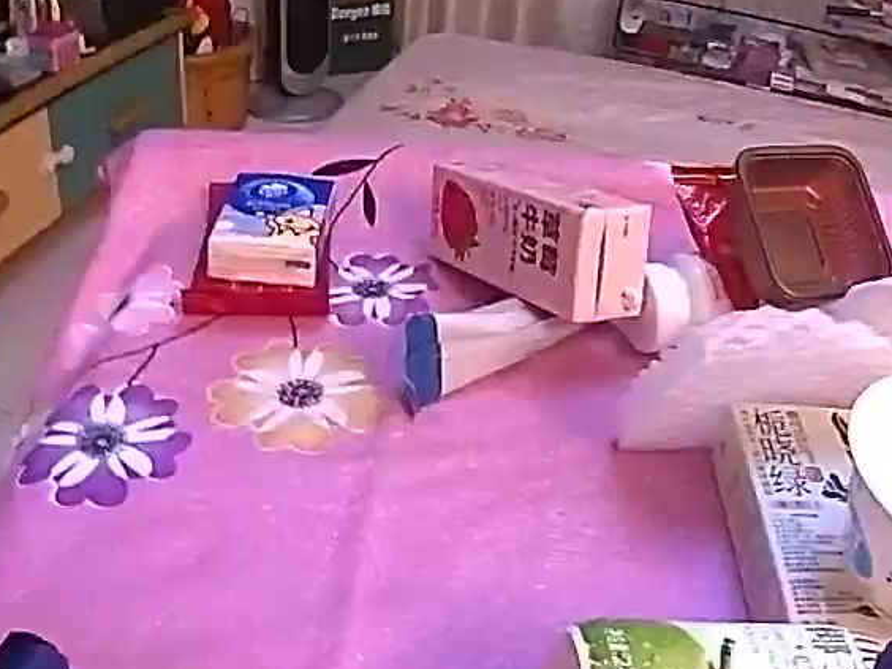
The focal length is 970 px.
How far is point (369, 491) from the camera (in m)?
0.38
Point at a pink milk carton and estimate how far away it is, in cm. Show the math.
Pixel: (565, 247)
Edge pixels: (522, 300), (550, 183)
Size in the image = sqrt((550 - 522)**2 + (300 - 183)**2) = 120 px
Actual size ~ 5.9 cm
Distance from the camera = focal length * actual size / size in the image = 970 * 5.9 / 120 = 47.7 cm
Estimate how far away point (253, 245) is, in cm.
49.2
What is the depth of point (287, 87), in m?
2.59
